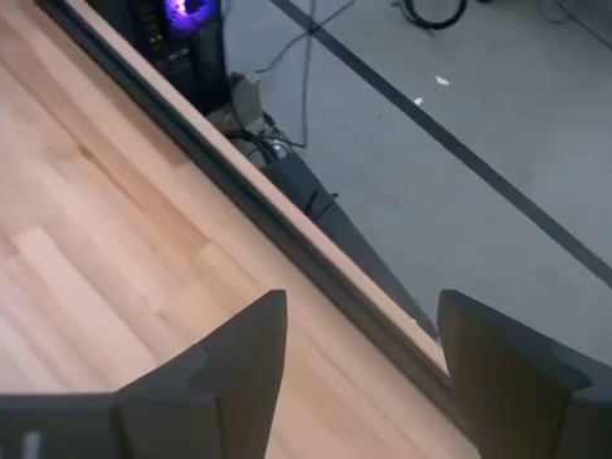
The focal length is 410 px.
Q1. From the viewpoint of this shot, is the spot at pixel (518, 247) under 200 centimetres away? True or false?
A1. True

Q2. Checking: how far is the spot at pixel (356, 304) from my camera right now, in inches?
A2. 13.4 inches or so.

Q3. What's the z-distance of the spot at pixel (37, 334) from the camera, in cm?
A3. That's 31.7 centimetres.

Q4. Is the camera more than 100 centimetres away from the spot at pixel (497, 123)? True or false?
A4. True

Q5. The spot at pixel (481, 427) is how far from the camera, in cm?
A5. That's 8.1 centimetres.

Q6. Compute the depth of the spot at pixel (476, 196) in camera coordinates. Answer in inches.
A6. Around 57.5 inches.

